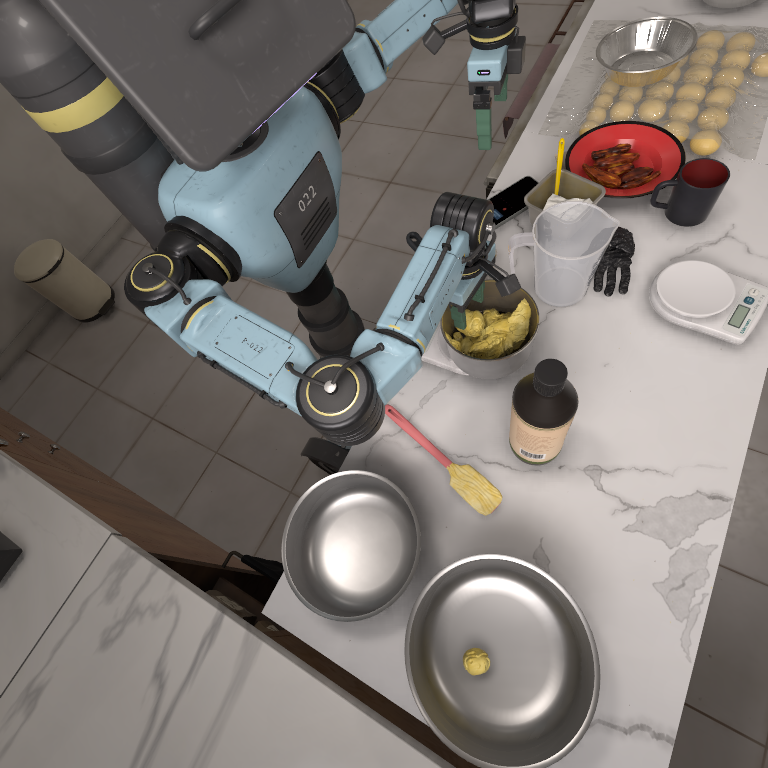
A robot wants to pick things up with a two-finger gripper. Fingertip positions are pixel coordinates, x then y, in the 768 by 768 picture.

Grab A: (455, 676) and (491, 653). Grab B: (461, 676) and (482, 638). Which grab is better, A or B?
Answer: B

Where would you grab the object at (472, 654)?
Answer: [[456, 648], [495, 672]]

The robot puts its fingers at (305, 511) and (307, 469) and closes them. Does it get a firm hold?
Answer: No

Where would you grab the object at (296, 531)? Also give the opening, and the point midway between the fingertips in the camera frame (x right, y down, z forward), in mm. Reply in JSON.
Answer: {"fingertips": [[358, 511], [360, 464]], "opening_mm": 81, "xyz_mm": [-42, 175, 786]}

